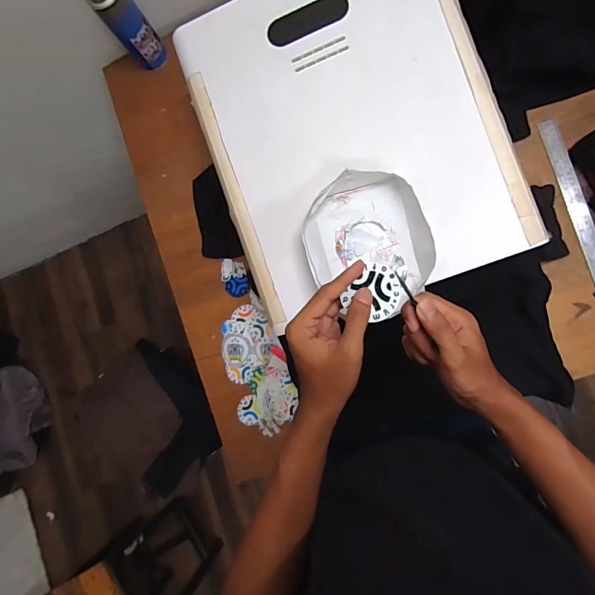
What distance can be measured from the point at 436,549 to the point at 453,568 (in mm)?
22

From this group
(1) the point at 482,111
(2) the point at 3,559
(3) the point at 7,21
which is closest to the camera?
(1) the point at 482,111

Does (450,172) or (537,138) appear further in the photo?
(537,138)

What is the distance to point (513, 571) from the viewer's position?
351 millimetres

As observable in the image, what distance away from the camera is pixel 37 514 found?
5.496ft

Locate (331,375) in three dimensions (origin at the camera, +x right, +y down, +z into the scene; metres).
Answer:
(0.032, 0.073, 0.362)

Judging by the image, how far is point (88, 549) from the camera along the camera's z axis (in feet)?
5.198

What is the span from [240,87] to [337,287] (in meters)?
0.399

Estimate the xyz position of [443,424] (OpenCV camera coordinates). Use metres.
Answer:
(0.221, 0.194, 0.582)

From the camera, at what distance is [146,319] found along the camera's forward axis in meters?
1.709

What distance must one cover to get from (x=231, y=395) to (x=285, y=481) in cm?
38.0

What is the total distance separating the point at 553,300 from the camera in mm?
659

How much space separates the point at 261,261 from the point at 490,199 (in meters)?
0.331

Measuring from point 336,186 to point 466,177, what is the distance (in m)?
0.178

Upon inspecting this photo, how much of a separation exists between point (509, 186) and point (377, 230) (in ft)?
0.598

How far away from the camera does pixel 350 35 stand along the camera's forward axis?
0.564 metres

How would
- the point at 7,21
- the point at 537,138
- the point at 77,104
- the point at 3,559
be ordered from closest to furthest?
the point at 537,138 < the point at 3,559 < the point at 7,21 < the point at 77,104

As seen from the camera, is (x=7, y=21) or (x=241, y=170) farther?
(x=7, y=21)

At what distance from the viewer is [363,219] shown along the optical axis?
1.810 feet

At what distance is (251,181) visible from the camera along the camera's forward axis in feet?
1.923

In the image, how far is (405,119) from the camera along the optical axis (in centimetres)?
54.5

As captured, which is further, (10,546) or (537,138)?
(10,546)

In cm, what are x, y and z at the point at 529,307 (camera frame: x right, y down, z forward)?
(38.0, 1.8, 63.0)
